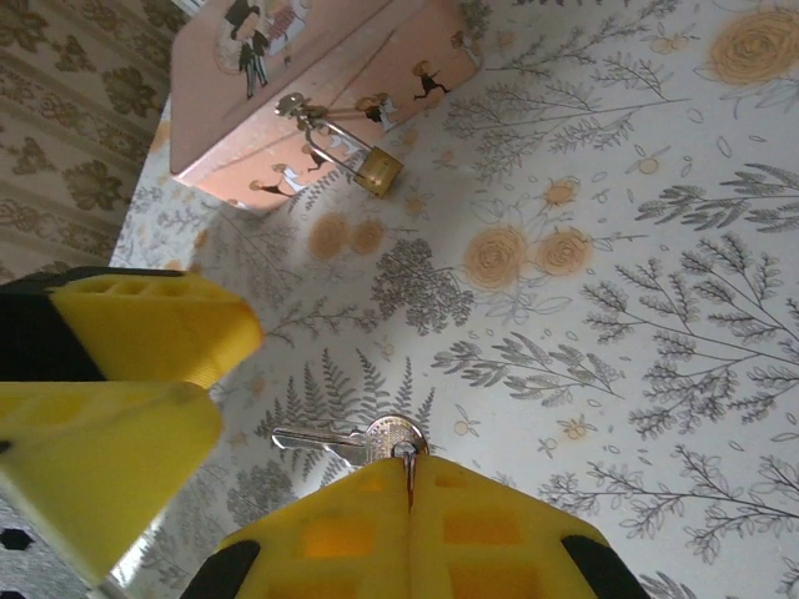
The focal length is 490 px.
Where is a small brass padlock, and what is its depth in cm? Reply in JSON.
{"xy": [378, 171], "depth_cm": 34.5}
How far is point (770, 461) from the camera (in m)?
0.201
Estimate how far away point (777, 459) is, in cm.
20.0
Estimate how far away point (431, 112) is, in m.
0.357
